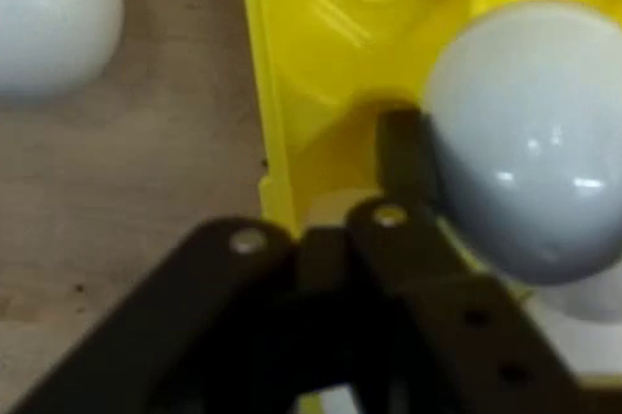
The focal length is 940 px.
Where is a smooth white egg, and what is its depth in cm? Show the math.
Position in the image: (547, 116)
Edge pixels: (524, 1), (581, 277)
Span in the image = sqrt((581 - 524)**2 + (277 - 1)**2) = 282 px
Real span ~ 4.8 cm
Distance = focal length * real span / span in the image = 940 * 4.8 / 282 = 16.0 cm
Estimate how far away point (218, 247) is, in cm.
11.5
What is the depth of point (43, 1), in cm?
20.1
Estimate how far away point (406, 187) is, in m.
0.135
